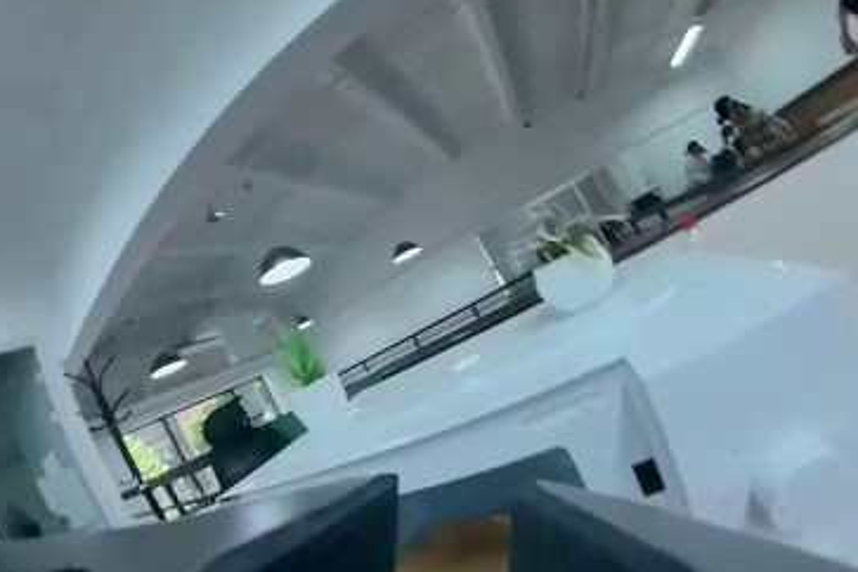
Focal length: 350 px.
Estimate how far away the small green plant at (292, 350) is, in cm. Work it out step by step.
True span ~ 6.1 cm
Endpoints: (282, 332), (311, 383)
Apparent span = sqrt((311 - 282)**2 + (383 - 332)**2) = 59 px
Distance from the camera = focal length * true span / apparent span = 350 * 6.1 / 59 = 36.2 cm
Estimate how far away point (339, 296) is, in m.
7.062
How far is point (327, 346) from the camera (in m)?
7.432
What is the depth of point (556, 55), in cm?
404.9
